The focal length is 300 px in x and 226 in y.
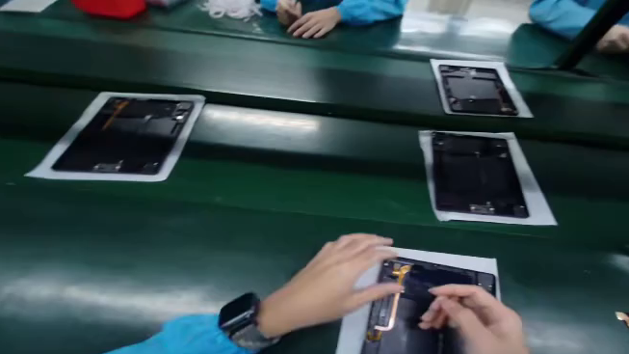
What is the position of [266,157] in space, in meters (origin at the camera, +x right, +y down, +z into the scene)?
(-0.077, -0.041, 0.536)

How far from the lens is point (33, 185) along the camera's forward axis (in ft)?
1.642

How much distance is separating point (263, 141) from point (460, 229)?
15.40 inches

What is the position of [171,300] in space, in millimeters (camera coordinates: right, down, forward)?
(-169, 197, 362)

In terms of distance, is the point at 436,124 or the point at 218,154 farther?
the point at 436,124

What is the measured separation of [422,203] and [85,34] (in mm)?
926

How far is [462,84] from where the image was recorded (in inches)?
27.45

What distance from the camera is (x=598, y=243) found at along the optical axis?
38.9cm

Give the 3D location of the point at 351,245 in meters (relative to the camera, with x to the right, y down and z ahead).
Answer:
(0.042, 0.101, 0.322)

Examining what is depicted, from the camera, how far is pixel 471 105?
2.056ft

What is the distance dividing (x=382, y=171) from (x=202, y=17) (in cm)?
75.5

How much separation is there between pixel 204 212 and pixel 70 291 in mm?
187

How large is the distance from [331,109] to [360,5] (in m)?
0.459

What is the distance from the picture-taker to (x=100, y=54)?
821 mm

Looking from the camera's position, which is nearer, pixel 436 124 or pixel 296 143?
pixel 296 143

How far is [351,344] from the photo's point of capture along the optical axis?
31.0 centimetres

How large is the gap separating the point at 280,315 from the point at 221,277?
0.142m

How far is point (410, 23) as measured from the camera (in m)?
2.137

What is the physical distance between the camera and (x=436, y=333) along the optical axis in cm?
31.4

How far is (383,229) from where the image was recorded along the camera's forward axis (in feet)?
1.354
